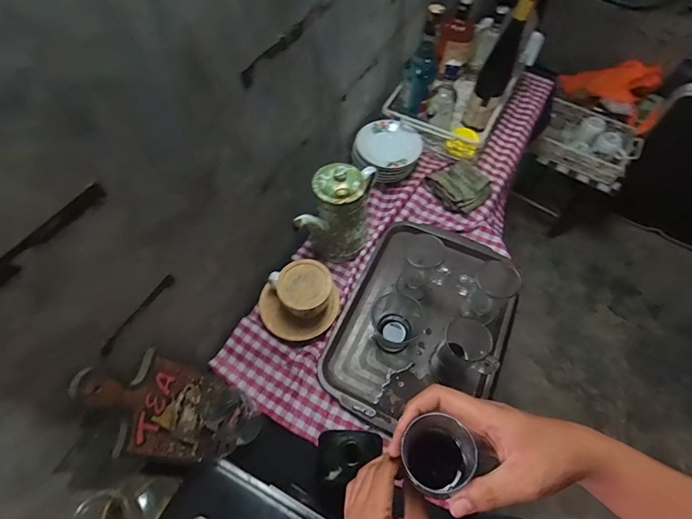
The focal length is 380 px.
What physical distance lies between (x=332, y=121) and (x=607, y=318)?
4.760 feet

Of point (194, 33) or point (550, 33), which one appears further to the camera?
point (550, 33)

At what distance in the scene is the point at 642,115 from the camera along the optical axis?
4.763 ft

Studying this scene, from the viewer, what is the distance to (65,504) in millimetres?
524

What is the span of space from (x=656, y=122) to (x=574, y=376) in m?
1.051

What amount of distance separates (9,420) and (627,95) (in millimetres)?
1893

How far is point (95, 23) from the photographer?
296 millimetres

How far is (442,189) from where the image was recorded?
85.3 cm

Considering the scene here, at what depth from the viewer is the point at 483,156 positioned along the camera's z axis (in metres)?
0.930

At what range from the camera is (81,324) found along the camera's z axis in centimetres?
42.2

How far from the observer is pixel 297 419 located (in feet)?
2.193

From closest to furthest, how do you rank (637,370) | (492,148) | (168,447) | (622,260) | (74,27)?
(74,27)
(168,447)
(492,148)
(637,370)
(622,260)

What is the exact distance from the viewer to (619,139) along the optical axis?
1328mm

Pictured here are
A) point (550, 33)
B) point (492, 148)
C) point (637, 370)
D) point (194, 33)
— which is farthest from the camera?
point (550, 33)

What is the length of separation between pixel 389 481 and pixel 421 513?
0.112 ft

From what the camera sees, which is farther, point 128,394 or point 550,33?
point 550,33

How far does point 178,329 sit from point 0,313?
0.280 metres

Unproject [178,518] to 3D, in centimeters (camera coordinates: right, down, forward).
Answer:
(-17.1, 26.6, 38.8)

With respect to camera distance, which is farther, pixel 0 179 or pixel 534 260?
pixel 534 260

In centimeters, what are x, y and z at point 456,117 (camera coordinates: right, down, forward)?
(29.1, -37.6, 100.0)

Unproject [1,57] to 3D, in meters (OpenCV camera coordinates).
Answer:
(-0.234, -0.137, 0.258)

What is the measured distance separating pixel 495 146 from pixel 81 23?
879 mm

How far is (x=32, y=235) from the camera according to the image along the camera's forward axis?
1.099ft
